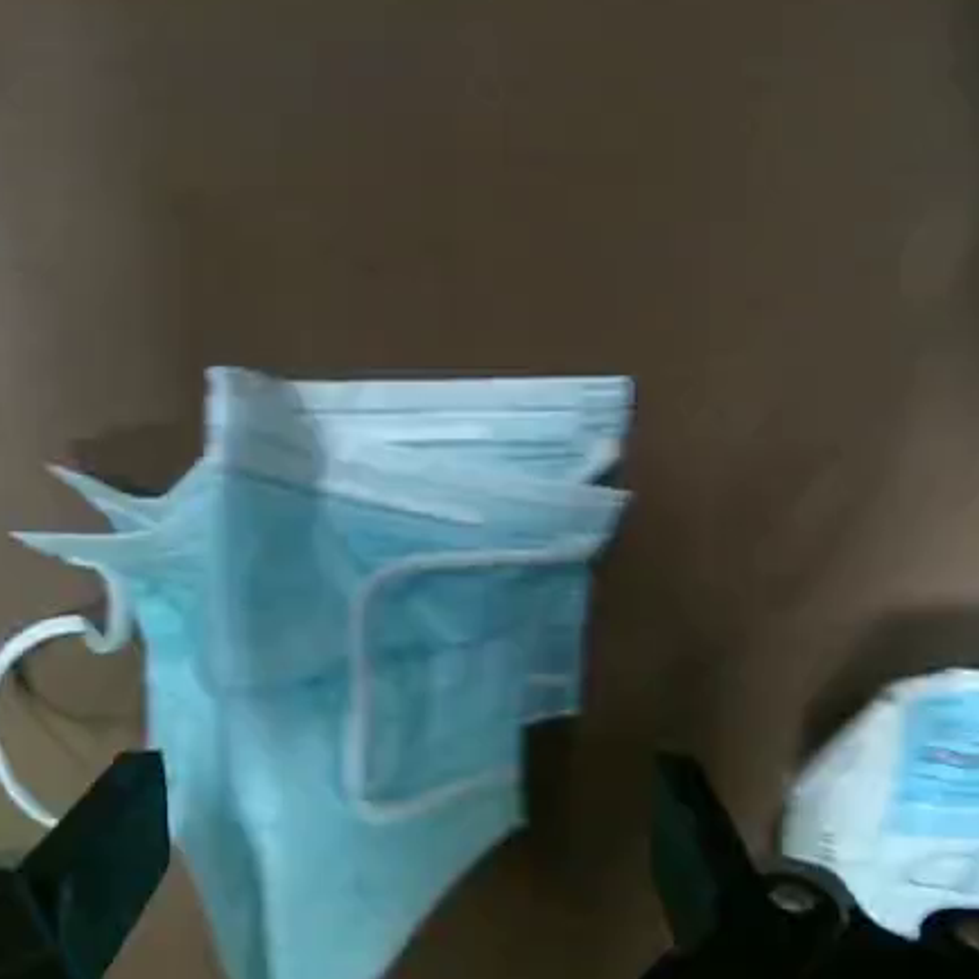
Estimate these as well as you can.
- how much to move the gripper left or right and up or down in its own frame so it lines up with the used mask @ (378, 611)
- Move the gripper 9 mm left and 23 mm up.
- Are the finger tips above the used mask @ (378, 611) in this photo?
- No.
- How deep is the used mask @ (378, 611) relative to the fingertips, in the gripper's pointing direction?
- Looks like 24 mm.
